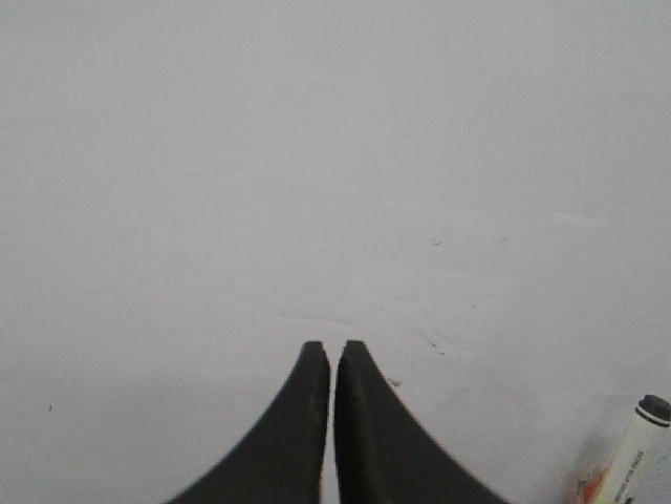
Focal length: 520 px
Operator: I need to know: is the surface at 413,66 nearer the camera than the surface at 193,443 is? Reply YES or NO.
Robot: YES
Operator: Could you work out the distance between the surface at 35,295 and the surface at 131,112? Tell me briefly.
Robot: The distance is about 96 mm.
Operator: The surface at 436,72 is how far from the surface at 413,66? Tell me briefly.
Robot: About 10 mm, straight-line.
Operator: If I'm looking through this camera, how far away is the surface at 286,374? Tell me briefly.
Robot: The surface at 286,374 sits about 253 mm away.
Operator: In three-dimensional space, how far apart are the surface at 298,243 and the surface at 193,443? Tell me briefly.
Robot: roughly 117 mm
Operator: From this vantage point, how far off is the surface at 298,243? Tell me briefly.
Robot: Looks like 237 mm.
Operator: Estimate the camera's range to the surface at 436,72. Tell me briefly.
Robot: Its depth is about 224 mm.
